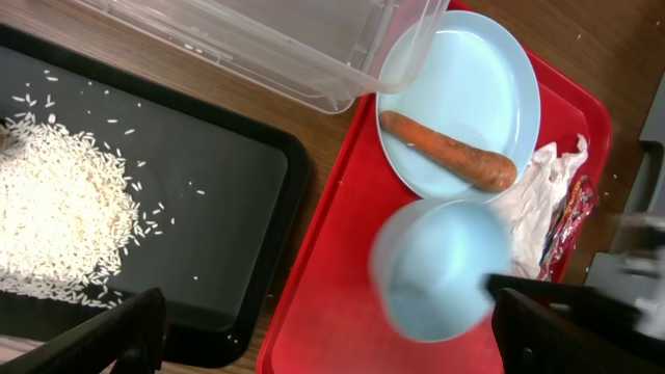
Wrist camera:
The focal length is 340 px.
Q: Would the centre of the photo get closer to the carrot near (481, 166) if the carrot were nudged slightly rightward?
A: no
Q: To slip past the plate near (472, 97) without contact, should the gripper travel along the left or right part of the frame?
A: left
Q: Swiping the carrot away from the gripper: left or right, from the camera's view?
A: right
